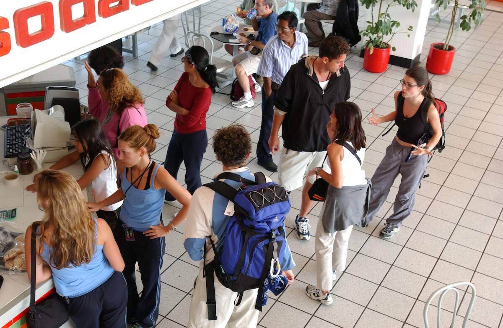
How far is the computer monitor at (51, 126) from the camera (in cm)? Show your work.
Edges: (32, 129), (70, 129)
Physical span: about 28.5 cm
Span in the image = 70 - 32 = 38 px
Focal length: about 500 px
Distance from the camera = focal length * physical span / span in the image = 500 * 28.5 / 38 = 375.0 cm
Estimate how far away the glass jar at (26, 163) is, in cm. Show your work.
Edges: (25, 152), (25, 175)
Physical span: about 15.9 cm
Span in the image = 175 - 152 = 23 px
Distance from the camera = focal length * physical span / span in the image = 500 * 15.9 / 23 = 345.7 cm
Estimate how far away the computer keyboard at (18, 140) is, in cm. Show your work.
Edges: (16, 125), (16, 157)
Physical span: about 24.4 cm
Span in the image = 157 - 125 = 32 px
Distance from the camera = focal length * physical span / span in the image = 500 * 24.4 / 32 = 381.2 cm
